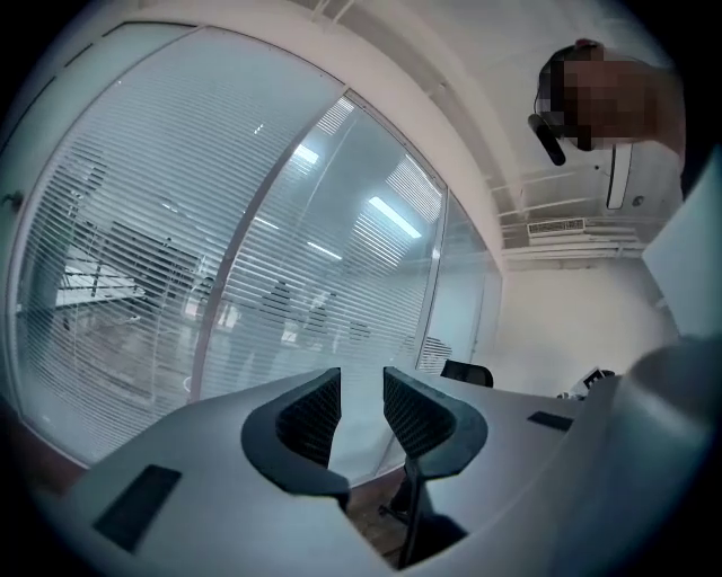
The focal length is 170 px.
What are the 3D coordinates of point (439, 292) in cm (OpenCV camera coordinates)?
(49.7, 3.1, 101.6)

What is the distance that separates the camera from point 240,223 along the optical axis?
1.404 ft

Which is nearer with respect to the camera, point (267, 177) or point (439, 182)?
point (267, 177)

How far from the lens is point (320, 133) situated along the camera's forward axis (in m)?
0.565

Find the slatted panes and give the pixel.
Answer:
(135, 269)

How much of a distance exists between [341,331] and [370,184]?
0.671 m

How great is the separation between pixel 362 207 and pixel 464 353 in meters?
1.447

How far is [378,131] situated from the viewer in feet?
2.445

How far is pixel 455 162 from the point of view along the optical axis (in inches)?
49.32

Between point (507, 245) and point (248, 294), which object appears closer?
point (248, 294)

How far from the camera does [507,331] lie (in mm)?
2068

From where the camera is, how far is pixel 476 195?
1.541 metres

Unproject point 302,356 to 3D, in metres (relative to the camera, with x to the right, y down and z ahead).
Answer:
(-0.202, 0.244, 0.558)

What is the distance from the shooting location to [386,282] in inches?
31.00

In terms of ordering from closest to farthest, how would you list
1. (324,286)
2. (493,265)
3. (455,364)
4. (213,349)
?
1. (213,349)
2. (324,286)
3. (455,364)
4. (493,265)

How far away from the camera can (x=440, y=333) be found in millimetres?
1041

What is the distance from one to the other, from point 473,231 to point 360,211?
4.287ft

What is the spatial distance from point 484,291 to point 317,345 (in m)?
1.808
